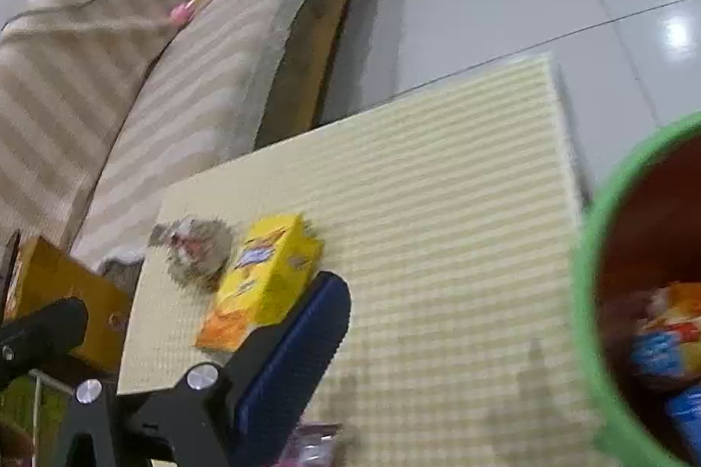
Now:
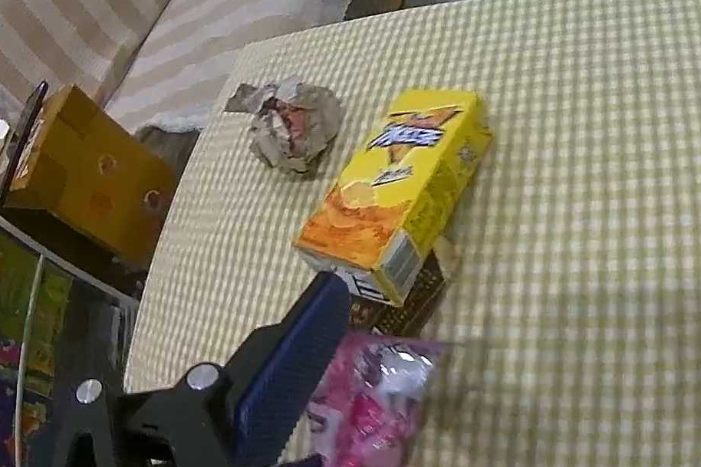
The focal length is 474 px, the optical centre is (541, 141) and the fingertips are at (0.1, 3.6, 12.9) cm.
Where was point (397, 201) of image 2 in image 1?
[249, 304]
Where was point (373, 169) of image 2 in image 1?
[236, 284]
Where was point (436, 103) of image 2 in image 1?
[271, 227]
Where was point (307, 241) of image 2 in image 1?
[201, 340]
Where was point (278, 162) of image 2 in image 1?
[187, 281]
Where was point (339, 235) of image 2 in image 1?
[219, 333]
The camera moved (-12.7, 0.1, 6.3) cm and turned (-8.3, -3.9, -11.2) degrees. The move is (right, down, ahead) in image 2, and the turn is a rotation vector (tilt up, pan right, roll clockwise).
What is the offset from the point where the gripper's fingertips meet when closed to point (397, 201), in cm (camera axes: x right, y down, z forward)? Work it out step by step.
Match in image 1: (249, 304)
Lens distortion: too large to triangulate
Estimated depth ≈ 22.3 cm
Right of the camera ≈ -7.0 cm
Down from the camera ≈ 2.9 cm
From the fingertips = (right, down, depth) − fingertips = (-7.0, 2.9, 22.3) − (0.1, 3.6, 12.9) = (-7.1, -0.7, 9.4) cm
Would the fingertips close on that exact spot? no
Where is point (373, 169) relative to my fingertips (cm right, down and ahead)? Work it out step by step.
Match in image 1: (236, 284)
Lens distortion: too large to triangulate
Estimated depth ≈ 24.3 cm
Right of the camera ≈ -9.0 cm
Down from the camera ≈ 1.5 cm
From the fingertips = (right, down, depth) − fingertips = (-9.0, 1.5, 24.3) − (0.1, 3.6, 12.9) = (-9.1, -2.1, 11.4) cm
Would the fingertips close on that exact spot? no
